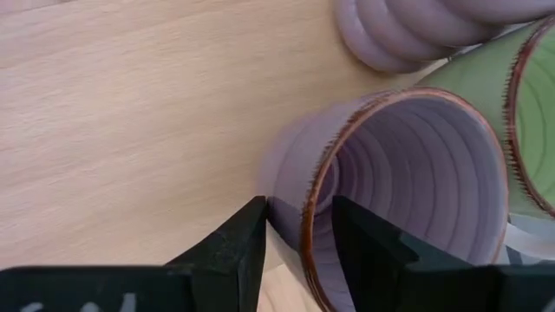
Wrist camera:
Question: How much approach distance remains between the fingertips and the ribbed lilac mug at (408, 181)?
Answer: 2.6 cm

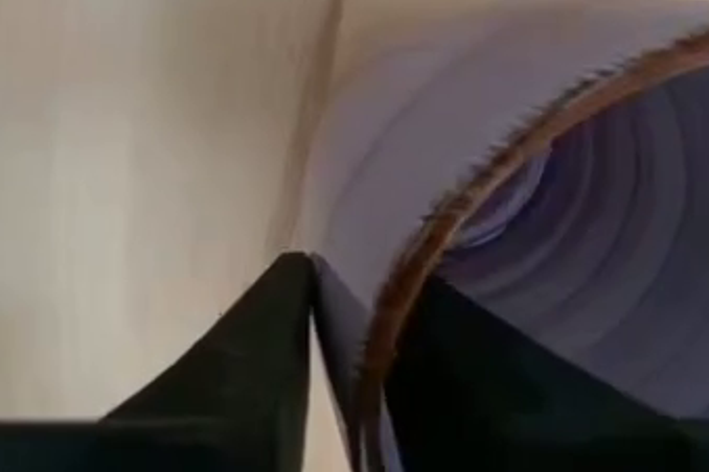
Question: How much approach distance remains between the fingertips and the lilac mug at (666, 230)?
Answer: 2.6 cm

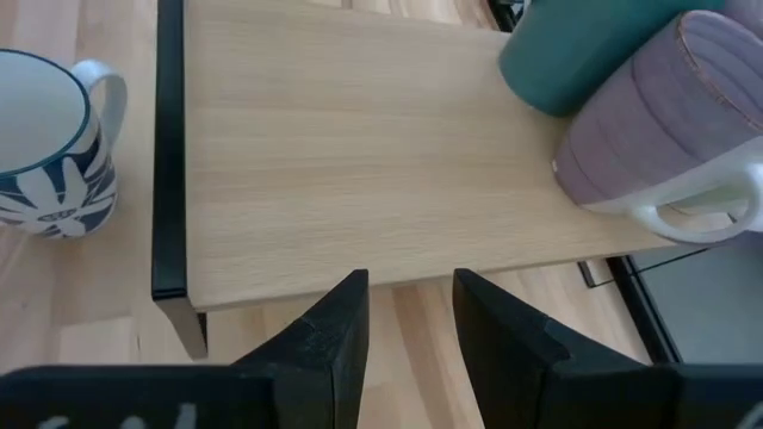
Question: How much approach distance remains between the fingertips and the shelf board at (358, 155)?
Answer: 12.8 cm

